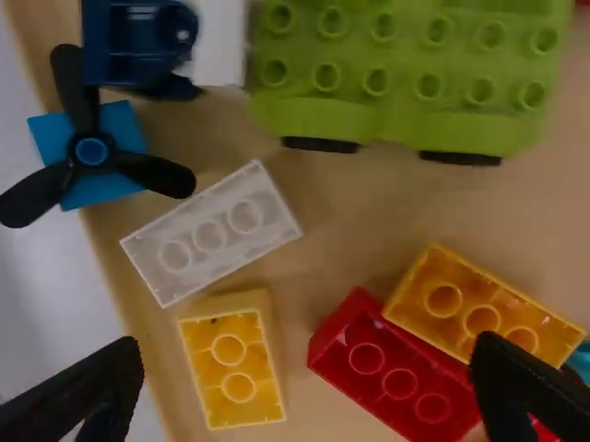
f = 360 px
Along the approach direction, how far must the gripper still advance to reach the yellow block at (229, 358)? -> 3.5cm
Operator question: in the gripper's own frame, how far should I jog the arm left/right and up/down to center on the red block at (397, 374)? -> 3.6cm right, 4.0cm down
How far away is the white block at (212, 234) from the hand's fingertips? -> 7.0cm
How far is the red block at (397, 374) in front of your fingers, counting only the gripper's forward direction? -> 2.8cm
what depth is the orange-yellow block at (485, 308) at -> 13.3cm
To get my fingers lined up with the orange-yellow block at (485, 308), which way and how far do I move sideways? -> 6.7cm right
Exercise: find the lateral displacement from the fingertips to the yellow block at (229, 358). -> 3.0cm left
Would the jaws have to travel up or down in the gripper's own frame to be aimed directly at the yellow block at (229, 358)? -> down
